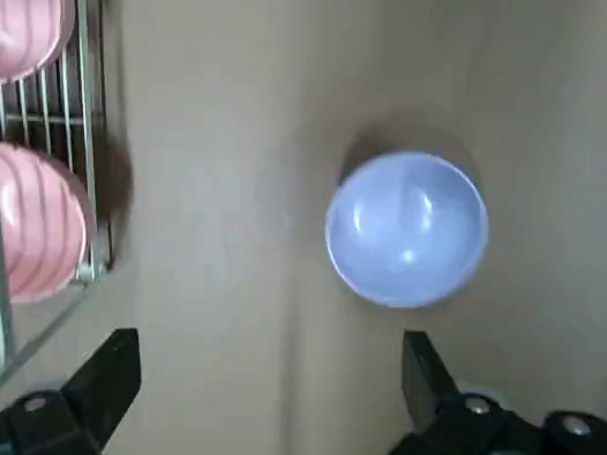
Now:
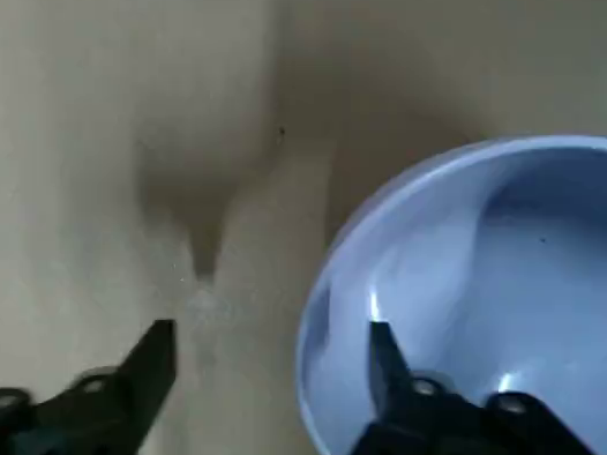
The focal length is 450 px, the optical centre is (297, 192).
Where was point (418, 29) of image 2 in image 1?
[379, 115]
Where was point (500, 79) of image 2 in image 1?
[412, 134]
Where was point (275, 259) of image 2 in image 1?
[318, 207]
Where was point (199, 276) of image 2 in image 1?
[285, 214]
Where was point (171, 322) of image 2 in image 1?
on the gripper
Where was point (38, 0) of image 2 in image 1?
[234, 101]
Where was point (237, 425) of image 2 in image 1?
[296, 288]
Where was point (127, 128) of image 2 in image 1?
[262, 150]
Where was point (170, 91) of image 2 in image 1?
[280, 136]
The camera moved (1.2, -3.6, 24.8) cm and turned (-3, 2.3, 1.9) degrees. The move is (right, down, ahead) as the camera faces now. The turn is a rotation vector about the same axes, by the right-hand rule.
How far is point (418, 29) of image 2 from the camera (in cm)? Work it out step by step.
Match in image 1: (379, 115)
Lens distortion: small
With the camera's turn undone = (379, 115) rotated by (3, -2.3, -1.9) degrees = (358, 89)
Shift in x = 358 - 418 = -60 px
Pixels from centre = 358 - 297 = 61 px
Depth = (focal length · move right - pixels from centre · move ahead) / shift = (450 · 1.2 - 61 · 24.8) / (-60) = (540 - 1512.8) / (-60) = -972.8 / (-60) = 16.2 cm
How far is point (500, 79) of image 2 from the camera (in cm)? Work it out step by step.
Match in image 1: (412, 134)
Lens distortion: small
With the camera's turn undone = (412, 134) rotated by (3, -2.3, -1.9) degrees = (391, 107)
Shift in x = 391 - 500 = -109 px
Pixels from centre = 391 - 297 = 94 px
Depth = (focal length · move right - pixels from centre · move ahead) / shift = (450 · 1.2 - 94 · 24.8) / (-109) = (540 - 2331.2) / (-109) = -1791.2 / (-109) = 16.4 cm
